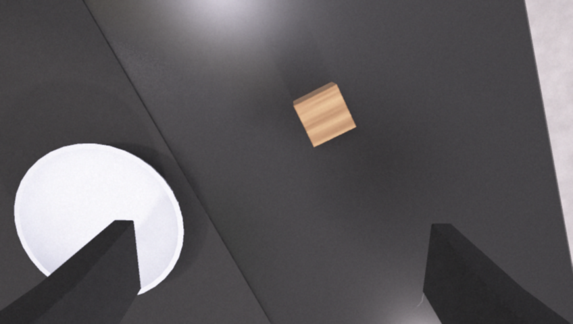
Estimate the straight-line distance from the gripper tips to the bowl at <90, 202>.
About 0.187 m.
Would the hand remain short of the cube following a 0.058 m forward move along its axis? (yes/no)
Yes.
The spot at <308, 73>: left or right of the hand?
Right.
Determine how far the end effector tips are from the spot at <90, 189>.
About 0.185 m.
